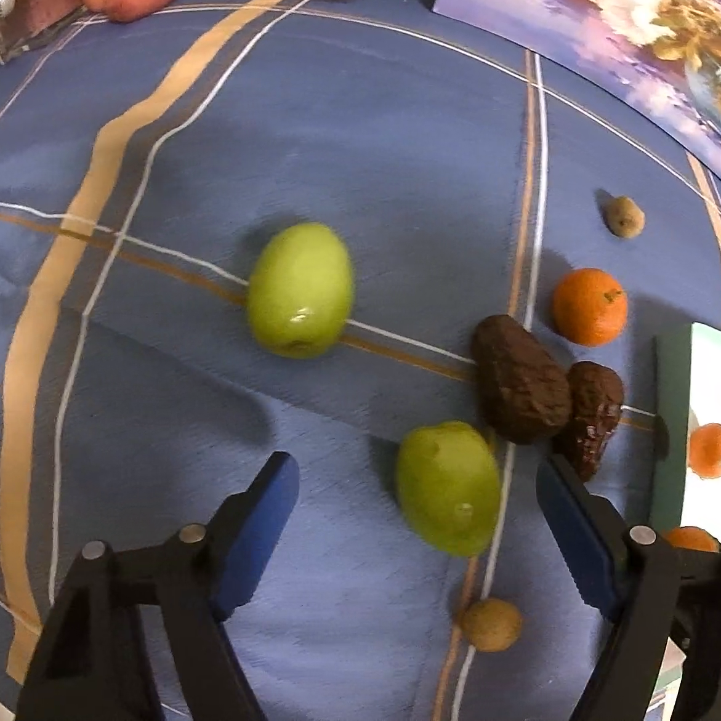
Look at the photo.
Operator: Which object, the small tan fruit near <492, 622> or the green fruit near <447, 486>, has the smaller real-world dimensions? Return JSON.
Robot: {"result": "small tan fruit"}
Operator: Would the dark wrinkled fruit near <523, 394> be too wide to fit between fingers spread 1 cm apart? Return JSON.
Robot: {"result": true}
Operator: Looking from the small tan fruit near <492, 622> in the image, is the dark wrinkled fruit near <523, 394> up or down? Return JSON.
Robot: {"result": "up"}
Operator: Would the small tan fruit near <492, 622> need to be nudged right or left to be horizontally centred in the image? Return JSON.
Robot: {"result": "left"}
